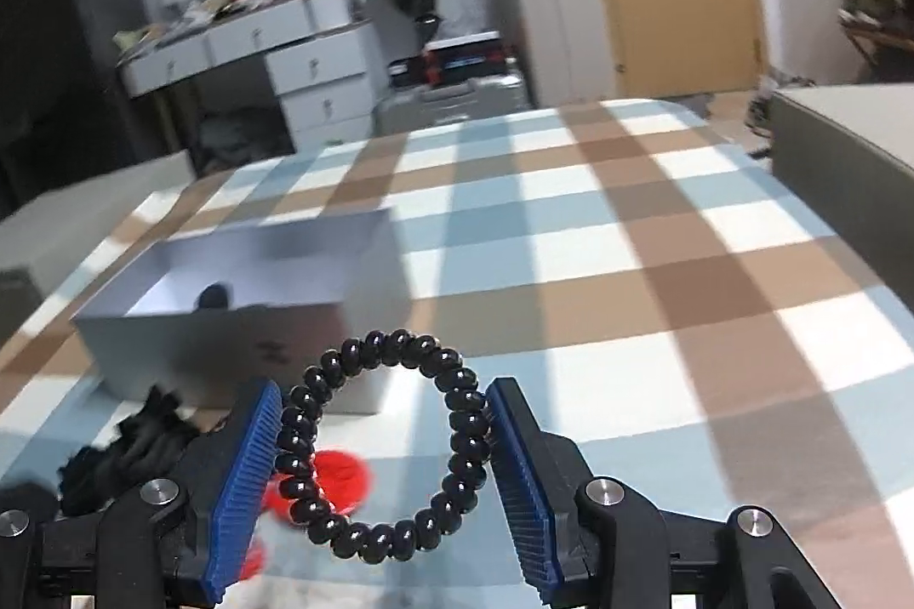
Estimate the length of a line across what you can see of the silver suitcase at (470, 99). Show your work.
Actual size: about 46.1 cm
Opposite edges: (375, 115), (526, 90)
Apparent size = sqrt((526 - 375)^2 + (115 - 90)^2) = 153 px
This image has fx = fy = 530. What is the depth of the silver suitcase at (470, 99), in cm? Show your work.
Depth = focal length * actual size / apparent size = 530 * 46.1 / 153 = 159.7 cm
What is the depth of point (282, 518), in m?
0.20
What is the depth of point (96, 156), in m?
1.99
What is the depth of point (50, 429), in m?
0.28
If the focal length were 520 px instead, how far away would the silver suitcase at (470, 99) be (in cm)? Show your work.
Depth = focal length * actual size / apparent size = 520 * 46.1 / 153 = 156.7 cm
